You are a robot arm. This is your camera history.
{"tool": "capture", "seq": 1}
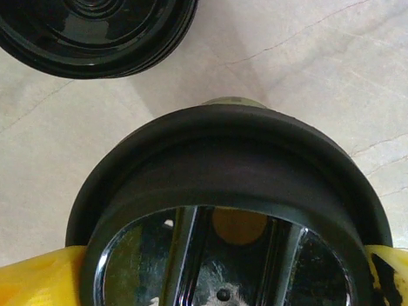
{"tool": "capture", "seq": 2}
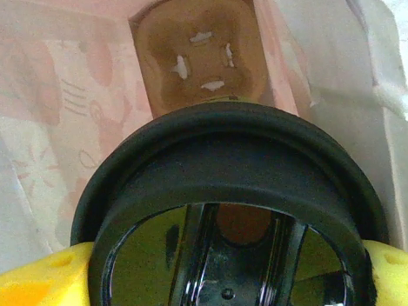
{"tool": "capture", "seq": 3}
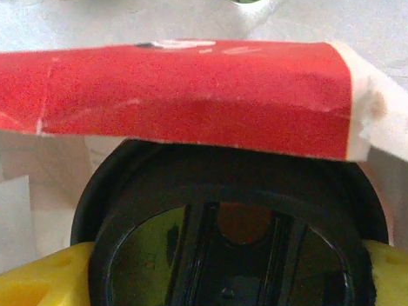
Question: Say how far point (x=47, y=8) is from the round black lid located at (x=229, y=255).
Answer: 37.3 centimetres

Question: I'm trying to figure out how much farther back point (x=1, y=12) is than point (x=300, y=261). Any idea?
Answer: 29.1 centimetres

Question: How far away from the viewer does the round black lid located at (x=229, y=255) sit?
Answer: 8.2 centimetres

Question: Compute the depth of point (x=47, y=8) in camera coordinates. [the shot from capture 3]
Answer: 36.1 centimetres

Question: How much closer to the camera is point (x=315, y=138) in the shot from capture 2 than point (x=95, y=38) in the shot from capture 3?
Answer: 27.4 centimetres

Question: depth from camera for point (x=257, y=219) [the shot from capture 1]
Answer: 7.8 centimetres

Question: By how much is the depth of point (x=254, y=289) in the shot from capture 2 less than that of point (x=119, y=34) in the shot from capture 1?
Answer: 6.4 centimetres

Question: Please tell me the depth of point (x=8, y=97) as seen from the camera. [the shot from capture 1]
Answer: 20.3 centimetres

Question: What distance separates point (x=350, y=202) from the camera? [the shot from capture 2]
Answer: 8.9 centimetres

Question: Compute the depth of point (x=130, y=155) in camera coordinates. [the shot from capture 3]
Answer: 9.0 centimetres

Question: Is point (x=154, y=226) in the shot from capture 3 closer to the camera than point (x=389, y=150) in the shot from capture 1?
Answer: Yes

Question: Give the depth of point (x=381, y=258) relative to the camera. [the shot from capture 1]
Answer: 7.9 centimetres

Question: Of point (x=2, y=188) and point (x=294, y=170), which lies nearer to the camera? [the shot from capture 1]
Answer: Point (x=294, y=170)

